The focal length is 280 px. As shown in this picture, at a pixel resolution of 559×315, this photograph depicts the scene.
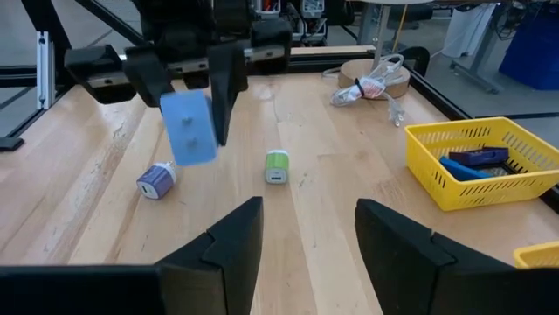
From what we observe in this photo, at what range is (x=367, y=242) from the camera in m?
0.092

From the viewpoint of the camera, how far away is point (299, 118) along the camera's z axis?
504 mm

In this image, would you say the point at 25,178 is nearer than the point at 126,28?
Yes

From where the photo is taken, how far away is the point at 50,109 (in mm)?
529

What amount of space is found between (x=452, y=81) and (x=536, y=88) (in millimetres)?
688

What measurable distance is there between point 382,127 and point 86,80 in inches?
16.34

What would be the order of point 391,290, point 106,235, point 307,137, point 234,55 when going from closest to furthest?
point 391,290, point 234,55, point 106,235, point 307,137

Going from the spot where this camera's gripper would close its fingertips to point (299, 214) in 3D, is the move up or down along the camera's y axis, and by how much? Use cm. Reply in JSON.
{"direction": "down", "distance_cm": 4.7}

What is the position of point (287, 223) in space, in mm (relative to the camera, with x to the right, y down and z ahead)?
(8, 73, 321)

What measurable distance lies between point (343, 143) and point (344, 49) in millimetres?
422

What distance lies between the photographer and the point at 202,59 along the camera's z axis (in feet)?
0.806

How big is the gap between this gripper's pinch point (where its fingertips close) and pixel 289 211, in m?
0.231

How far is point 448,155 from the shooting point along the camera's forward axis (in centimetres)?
40.2

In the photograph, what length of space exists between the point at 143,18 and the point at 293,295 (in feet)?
0.882

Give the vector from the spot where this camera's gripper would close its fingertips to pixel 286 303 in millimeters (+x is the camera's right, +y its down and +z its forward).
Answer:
(-5, 110, 143)

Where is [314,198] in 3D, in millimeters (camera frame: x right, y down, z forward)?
(42, 49, 352)

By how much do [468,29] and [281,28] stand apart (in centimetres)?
360.7

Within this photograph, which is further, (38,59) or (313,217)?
(38,59)

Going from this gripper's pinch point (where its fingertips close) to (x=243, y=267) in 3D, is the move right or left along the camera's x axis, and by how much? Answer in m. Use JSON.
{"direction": "left", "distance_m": 0.020}

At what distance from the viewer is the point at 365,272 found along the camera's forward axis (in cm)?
27.4

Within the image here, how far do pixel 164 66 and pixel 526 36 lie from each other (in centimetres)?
339.8

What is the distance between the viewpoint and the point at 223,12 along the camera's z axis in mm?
539

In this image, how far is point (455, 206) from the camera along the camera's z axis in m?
0.326

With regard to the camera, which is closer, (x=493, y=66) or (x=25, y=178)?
(x=25, y=178)

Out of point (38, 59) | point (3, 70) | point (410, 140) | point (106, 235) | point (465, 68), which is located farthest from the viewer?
point (465, 68)

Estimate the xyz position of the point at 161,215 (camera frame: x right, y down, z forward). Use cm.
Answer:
(-14.0, 6.6, 33.0)

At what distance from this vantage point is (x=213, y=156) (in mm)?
184
